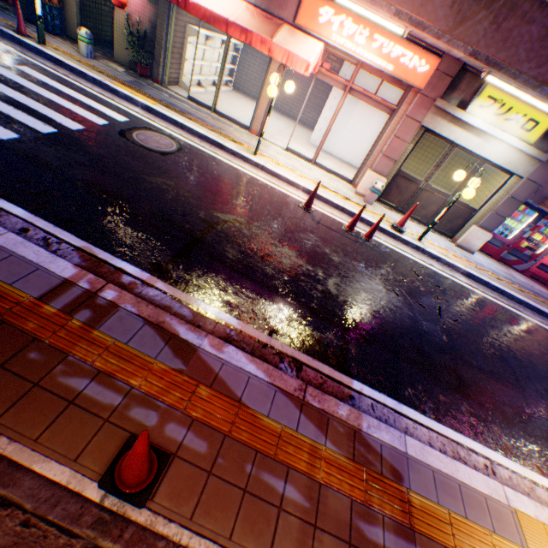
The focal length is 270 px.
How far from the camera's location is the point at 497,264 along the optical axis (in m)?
10.0

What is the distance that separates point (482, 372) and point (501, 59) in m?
6.99

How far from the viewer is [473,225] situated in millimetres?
9258

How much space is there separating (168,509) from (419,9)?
972 cm

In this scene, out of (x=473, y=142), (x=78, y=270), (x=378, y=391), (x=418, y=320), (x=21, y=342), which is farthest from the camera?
(x=473, y=142)

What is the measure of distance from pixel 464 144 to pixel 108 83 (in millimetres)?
10815

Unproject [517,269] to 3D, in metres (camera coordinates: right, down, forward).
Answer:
(8.99, -0.17, 10.11)

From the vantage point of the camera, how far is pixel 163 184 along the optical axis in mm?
5859

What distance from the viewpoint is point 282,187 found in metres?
8.18

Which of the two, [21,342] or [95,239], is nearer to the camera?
[21,342]

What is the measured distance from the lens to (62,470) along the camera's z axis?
2.08 m

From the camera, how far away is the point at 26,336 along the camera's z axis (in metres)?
2.63

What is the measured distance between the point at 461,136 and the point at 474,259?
13.4ft

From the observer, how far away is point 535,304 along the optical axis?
8.51 metres

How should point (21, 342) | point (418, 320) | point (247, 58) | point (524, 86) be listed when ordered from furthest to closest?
point (247, 58) > point (524, 86) > point (418, 320) > point (21, 342)

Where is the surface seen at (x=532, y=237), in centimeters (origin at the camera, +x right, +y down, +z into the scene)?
(898, -127, 953)

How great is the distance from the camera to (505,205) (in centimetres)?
862

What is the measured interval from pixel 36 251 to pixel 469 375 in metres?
7.11

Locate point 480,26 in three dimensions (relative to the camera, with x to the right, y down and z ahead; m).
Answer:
(4.59, -5.49, 6.09)

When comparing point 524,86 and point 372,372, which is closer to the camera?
point 372,372

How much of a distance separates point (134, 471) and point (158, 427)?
1.70ft

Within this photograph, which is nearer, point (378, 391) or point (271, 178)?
point (378, 391)

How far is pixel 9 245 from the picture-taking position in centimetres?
325
